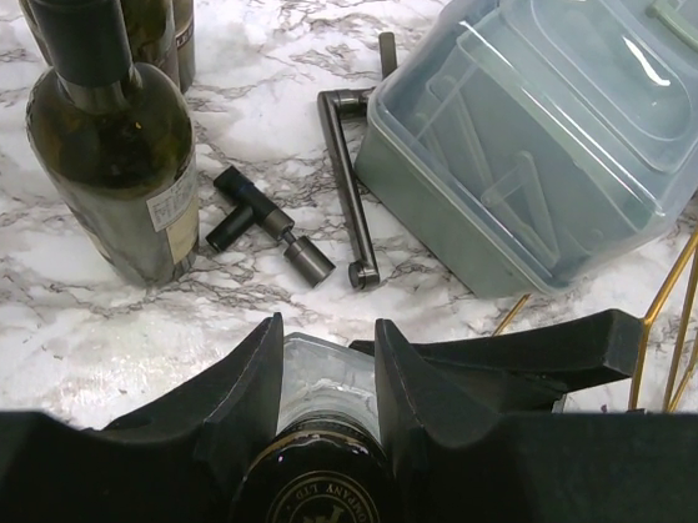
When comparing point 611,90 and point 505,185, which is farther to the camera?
point 505,185

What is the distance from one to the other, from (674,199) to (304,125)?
318mm

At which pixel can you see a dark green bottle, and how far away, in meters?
[113, 137], 0.212 meters

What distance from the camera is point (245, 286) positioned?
418mm

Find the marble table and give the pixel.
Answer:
[24,325]

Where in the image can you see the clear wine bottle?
[320, 512]

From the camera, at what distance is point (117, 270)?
362mm

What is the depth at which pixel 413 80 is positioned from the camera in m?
0.341

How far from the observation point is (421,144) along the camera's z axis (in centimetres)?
35.9

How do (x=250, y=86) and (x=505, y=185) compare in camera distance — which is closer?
(x=505, y=185)

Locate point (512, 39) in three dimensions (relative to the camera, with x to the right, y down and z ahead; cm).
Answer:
(9.6, -13.1, 28.7)

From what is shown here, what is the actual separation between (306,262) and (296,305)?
0.039 metres

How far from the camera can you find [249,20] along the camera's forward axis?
0.495 m

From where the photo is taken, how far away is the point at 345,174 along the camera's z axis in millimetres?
448

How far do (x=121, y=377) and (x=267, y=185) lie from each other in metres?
0.202

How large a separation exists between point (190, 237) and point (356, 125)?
219 millimetres

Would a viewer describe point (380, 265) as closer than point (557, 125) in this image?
No

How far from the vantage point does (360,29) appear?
1.736 feet

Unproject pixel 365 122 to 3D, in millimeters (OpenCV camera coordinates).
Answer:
(16, -137, 486)

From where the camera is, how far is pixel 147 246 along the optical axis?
0.301m
